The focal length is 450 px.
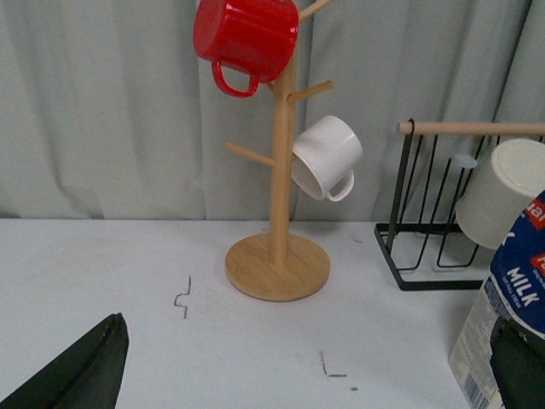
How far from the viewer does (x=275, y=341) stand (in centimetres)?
43.6

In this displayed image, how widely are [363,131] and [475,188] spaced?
0.487 ft

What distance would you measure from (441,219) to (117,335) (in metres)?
0.603

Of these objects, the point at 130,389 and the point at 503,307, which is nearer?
the point at 503,307

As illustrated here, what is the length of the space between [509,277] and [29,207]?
0.589 m

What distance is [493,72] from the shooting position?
53.8cm

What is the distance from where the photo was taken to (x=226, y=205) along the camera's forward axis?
2.011 ft

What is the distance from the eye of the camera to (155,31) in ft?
1.577

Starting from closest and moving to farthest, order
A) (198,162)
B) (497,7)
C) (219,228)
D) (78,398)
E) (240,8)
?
(78,398)
(240,8)
(497,7)
(198,162)
(219,228)

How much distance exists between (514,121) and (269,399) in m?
0.441

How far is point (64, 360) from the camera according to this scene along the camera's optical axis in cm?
7.9

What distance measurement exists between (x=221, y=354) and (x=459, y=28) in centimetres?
43.1

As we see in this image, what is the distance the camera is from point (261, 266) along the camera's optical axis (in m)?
0.522

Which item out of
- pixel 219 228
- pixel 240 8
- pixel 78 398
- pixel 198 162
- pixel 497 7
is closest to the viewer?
pixel 78 398

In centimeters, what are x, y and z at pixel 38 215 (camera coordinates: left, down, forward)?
(33.4, 1.5, 62.3)

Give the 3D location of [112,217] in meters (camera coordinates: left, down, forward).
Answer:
(0.228, 0.019, 0.627)

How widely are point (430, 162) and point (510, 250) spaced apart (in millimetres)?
220

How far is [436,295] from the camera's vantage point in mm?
510

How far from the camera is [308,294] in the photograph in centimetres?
49.1

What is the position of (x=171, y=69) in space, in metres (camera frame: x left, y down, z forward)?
(0.114, -0.151, 0.504)

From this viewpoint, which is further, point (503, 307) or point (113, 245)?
point (113, 245)

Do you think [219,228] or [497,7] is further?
[219,228]

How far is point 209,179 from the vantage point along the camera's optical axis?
0.580 metres
